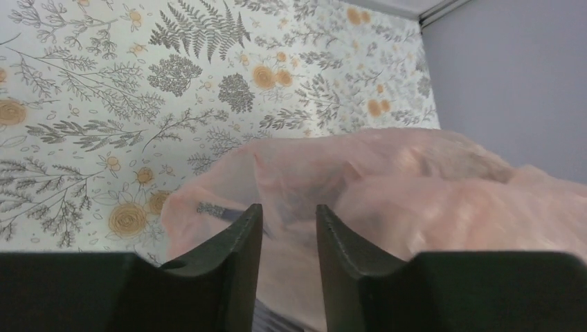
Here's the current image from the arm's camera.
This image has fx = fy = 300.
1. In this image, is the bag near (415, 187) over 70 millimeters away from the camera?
yes
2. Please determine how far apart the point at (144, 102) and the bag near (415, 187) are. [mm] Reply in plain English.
Roughly 358 millimeters.
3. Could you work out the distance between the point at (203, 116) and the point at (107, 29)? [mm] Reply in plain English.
About 152 millimeters apart.
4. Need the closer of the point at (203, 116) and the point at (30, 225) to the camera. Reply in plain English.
It's the point at (30, 225).
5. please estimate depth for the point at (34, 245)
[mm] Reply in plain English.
It's about 299 millimeters away.
